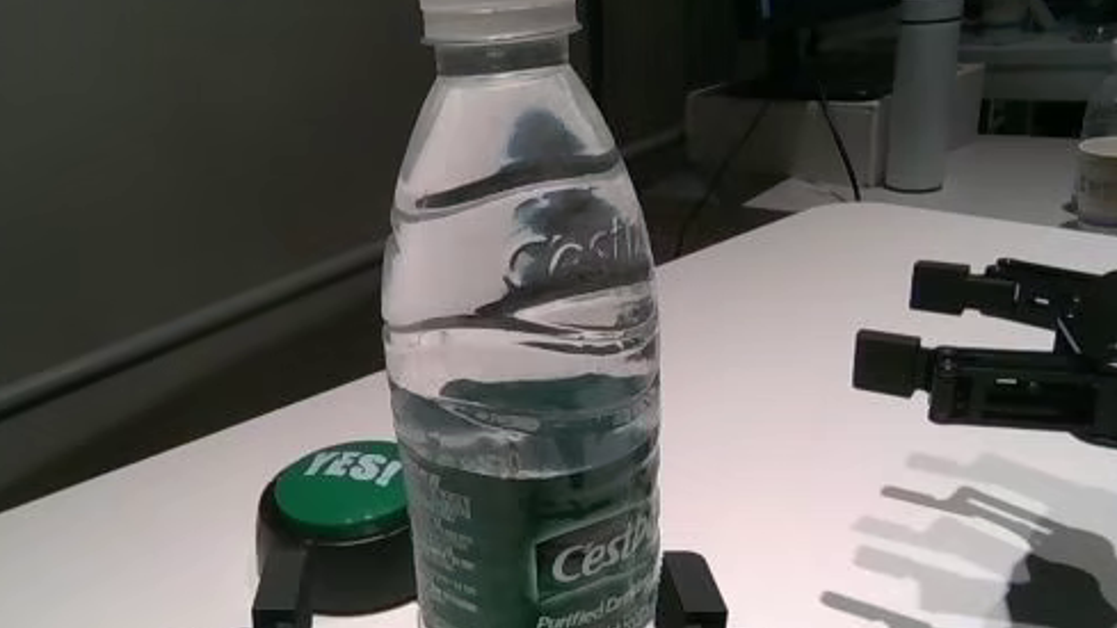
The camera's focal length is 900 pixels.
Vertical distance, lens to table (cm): 22.8
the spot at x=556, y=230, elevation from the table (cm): 17.4
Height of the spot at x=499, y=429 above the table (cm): 13.2
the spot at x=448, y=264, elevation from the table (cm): 16.8
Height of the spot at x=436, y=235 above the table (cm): 17.4
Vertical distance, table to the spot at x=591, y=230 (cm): 17.2
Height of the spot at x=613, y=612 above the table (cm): 7.8
